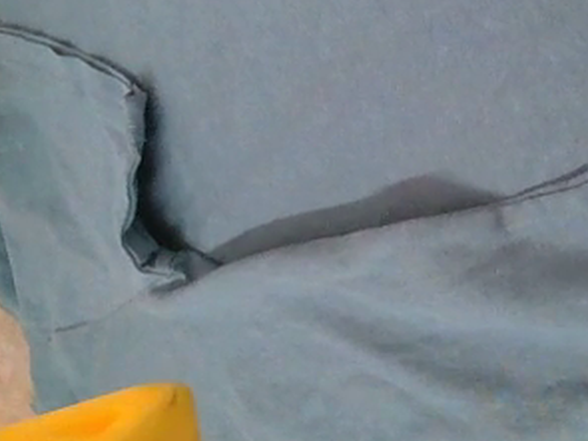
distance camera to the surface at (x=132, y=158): 36.8 cm
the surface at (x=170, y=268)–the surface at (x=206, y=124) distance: 8.6 cm
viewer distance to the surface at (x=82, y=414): 9.0 cm
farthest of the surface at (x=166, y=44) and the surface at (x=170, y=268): The surface at (x=170, y=268)
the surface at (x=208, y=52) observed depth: 29.8 cm
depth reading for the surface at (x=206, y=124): 31.8 cm
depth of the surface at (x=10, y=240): 52.1 cm
